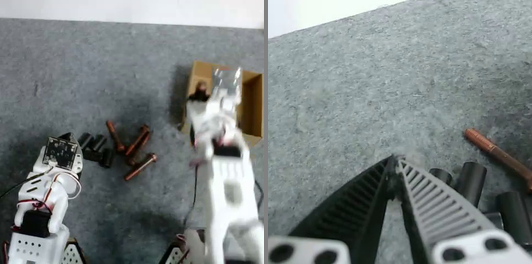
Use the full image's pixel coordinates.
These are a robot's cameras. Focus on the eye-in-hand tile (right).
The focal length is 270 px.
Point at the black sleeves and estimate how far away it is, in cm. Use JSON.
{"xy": [472, 183], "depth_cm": 18.6}
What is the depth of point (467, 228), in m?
0.083
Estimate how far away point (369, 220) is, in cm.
9.1
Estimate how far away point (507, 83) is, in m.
0.263
